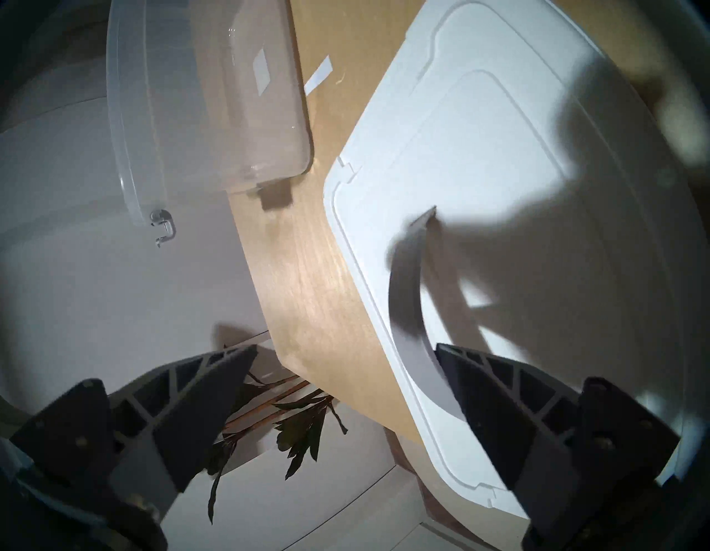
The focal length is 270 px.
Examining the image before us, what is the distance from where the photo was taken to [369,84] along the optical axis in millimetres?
181

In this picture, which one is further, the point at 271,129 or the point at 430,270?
the point at 271,129

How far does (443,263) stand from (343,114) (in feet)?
0.473

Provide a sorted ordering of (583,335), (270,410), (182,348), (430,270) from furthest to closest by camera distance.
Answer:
(182,348), (270,410), (430,270), (583,335)

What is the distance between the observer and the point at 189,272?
125.6cm

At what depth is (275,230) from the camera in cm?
38.6

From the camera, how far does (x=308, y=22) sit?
20.6 centimetres

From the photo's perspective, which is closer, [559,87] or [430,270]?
[559,87]

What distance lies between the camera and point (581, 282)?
109 millimetres

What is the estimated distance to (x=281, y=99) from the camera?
0.733 ft

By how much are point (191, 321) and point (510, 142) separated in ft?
4.710

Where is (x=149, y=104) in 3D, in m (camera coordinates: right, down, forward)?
(-0.139, -0.117, 0.156)

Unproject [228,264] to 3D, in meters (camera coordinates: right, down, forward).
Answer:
(-0.630, -0.048, 1.361)

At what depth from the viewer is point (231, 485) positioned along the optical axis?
1210mm

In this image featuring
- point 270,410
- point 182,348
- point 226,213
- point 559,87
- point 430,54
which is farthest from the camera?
point 226,213

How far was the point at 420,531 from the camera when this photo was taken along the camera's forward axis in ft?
5.165

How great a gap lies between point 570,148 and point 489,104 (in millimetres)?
44

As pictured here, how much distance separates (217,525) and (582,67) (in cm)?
193.0

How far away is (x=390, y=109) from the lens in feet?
0.547

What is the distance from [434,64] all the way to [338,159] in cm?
11.0

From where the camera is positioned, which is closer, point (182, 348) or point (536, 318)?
point (536, 318)

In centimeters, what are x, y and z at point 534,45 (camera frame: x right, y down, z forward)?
(8.0, -9.9, 9.2)

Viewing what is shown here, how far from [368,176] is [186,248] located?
133.2cm
